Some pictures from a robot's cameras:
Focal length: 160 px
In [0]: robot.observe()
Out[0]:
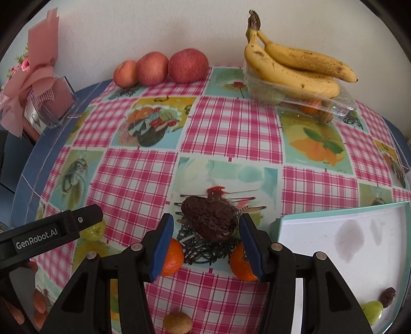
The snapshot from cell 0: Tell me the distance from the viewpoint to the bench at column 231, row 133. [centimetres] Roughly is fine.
19 centimetres
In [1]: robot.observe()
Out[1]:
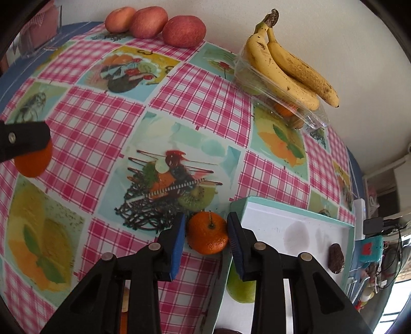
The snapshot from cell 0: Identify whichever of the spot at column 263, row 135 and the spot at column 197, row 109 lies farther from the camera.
the spot at column 197, row 109
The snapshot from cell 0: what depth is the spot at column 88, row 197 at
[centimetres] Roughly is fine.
18 centimetres
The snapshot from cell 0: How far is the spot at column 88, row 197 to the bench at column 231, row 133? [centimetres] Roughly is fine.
21 centimetres
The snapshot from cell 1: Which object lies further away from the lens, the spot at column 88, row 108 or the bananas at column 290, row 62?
the bananas at column 290, row 62
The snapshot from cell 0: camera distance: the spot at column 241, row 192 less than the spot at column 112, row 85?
yes
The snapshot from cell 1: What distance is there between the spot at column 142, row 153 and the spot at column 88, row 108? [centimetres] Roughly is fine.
9 centimetres
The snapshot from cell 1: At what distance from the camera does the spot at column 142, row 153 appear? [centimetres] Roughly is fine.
14 centimetres
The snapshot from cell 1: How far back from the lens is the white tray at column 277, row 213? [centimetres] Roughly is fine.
16 centimetres
